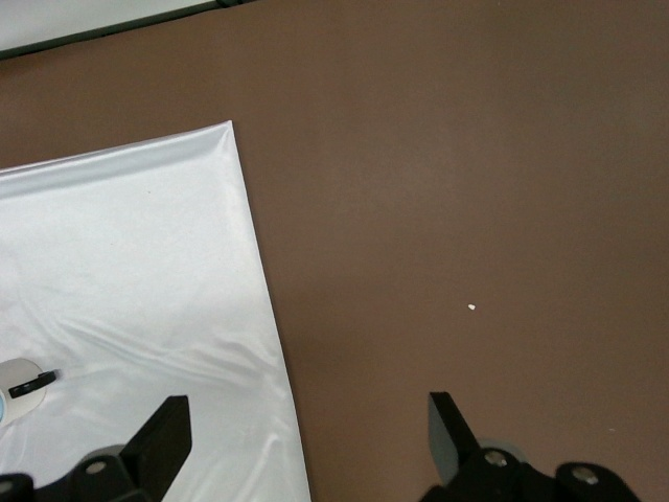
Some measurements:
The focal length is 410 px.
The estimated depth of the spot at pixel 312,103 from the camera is 61 cm.
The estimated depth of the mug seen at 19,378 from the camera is 59 cm.
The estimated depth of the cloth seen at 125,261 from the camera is 63 cm.
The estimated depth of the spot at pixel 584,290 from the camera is 62 cm.
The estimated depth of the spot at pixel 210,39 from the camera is 61 cm.
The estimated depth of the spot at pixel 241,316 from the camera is 63 cm.
